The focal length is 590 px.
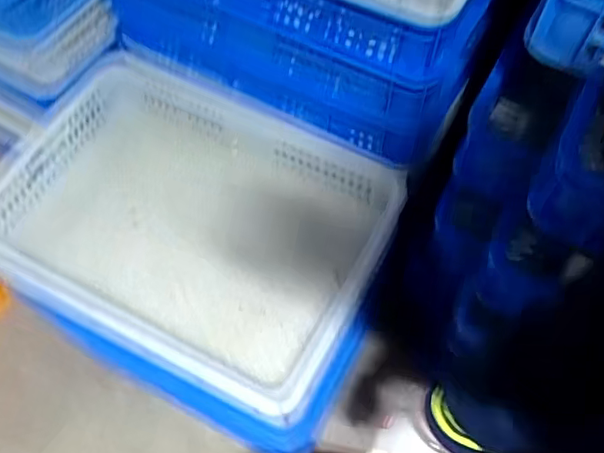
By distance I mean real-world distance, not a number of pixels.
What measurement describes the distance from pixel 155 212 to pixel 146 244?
0.209ft

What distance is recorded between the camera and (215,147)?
40.39 inches

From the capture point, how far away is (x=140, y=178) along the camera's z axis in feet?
3.340

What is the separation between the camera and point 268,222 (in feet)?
3.356

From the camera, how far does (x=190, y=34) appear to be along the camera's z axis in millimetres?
957

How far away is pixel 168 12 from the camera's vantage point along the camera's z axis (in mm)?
934

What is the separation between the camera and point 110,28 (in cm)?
103.3

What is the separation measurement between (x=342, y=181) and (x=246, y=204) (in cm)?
17.6

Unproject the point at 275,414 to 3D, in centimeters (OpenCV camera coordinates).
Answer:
(-3.7, 25.7, 79.7)

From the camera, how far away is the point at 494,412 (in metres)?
0.541

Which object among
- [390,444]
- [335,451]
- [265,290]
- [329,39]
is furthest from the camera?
[335,451]

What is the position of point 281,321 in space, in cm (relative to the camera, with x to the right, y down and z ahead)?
(-3.2, 14.7, 90.8)

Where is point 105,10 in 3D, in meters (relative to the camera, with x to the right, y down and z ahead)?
(-0.332, -0.364, 1.008)

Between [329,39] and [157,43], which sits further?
[157,43]

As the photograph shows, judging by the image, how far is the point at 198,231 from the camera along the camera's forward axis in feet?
3.270

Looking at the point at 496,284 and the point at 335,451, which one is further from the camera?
the point at 335,451

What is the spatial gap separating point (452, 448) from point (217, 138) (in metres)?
0.657

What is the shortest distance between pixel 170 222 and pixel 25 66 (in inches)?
14.34

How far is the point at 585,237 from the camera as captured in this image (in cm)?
55.9

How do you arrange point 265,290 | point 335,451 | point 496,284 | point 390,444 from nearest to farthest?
point 390,444 < point 496,284 < point 265,290 < point 335,451

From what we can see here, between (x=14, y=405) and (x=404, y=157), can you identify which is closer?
(x=404, y=157)

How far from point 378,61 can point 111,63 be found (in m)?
0.519

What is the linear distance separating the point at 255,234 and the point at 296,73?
29.0 cm
